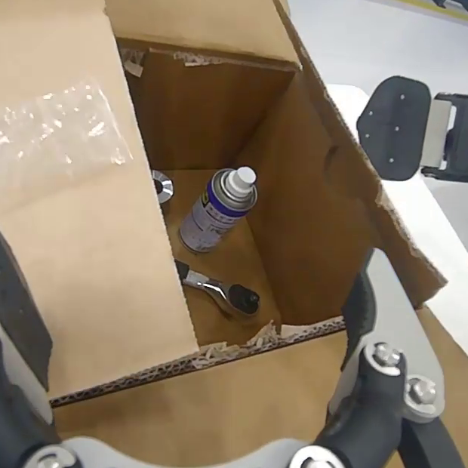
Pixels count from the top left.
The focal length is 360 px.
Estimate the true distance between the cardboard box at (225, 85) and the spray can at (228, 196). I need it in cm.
10.1 centimetres.
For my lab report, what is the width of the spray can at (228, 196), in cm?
3.9 centimetres.
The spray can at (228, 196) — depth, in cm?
30.2 centimetres.
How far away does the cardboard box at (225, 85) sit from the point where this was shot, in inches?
12.5 inches.
